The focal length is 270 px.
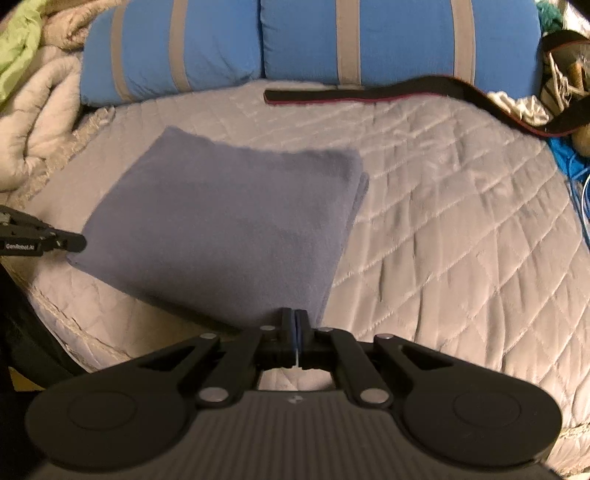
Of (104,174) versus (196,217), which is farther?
(104,174)

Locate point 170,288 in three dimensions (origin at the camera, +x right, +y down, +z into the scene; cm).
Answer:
(-9.4, 2.9, 19.5)

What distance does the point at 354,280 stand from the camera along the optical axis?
208 millimetres

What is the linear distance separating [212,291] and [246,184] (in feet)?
0.343

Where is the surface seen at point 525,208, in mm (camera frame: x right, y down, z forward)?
(263, -47, 225)

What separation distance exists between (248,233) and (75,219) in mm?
320

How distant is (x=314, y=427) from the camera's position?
0.046m

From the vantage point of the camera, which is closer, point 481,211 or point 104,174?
point 481,211

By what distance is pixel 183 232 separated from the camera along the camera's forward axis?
216mm

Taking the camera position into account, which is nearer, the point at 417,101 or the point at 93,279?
the point at 93,279

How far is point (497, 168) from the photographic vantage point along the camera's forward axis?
26.7cm

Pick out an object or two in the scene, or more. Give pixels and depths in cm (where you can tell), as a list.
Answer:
- cloth [229,222]: 21.2 cm
- cream blanket [33,122]
- bed [461,240]: 20.7 cm

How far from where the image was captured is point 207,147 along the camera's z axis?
0.296 m

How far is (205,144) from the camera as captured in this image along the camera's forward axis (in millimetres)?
302

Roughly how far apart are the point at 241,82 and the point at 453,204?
50.8cm

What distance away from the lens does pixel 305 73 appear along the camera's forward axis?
0.467 meters

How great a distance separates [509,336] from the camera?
0.157 meters

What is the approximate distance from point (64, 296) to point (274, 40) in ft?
1.865
